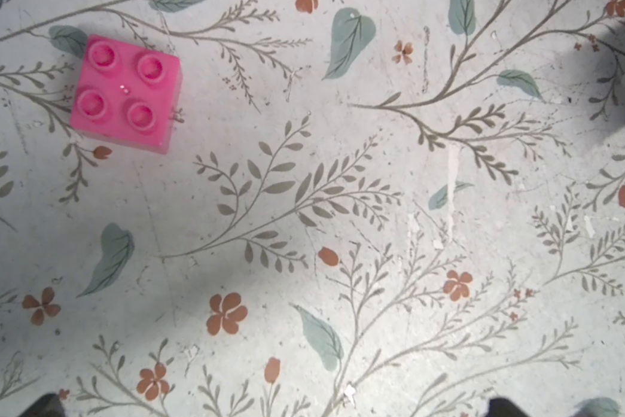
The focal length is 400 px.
The depth of the pink brick @ (129,77) is 142 mm.
The real-world width of the pink brick @ (129,77) is close to 33 mm.
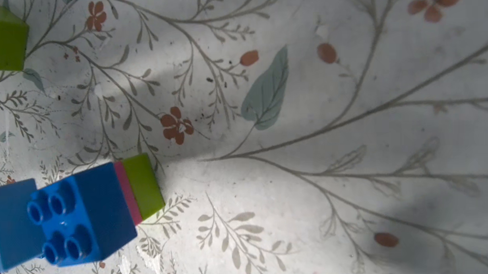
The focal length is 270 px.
The depth of the blue square lego brick @ (82,213) is 98 mm.
The real-world width of the blue square lego brick @ (82,213) is close to 34 mm.
